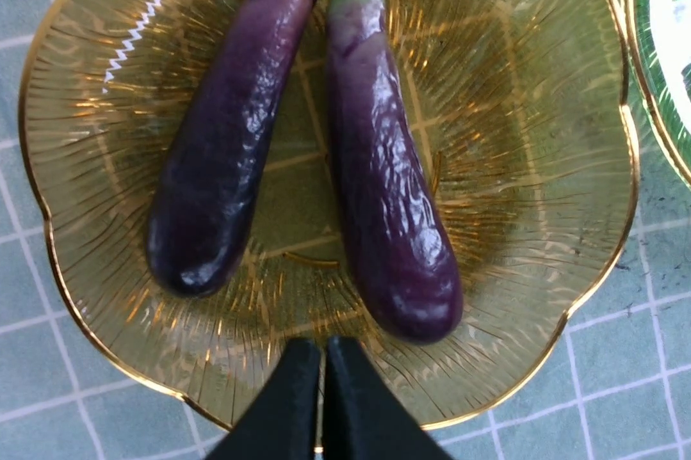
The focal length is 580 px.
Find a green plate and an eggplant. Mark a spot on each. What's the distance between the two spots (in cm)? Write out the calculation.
Green plate: at (671, 24), depth ≈ 27.1 cm
Eggplant: at (401, 260), depth ≈ 23.5 cm
Difference in the image plane ≈ 17.1 cm
Depth difference = 27.1 - 23.5 = 3.6 cm
Total distance = √(difference in the image plane² + depth difference²) = √(17.1² + 3.6²) = 17.5 cm
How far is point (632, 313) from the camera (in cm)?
29.6
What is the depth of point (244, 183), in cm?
23.2
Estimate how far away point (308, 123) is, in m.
0.265
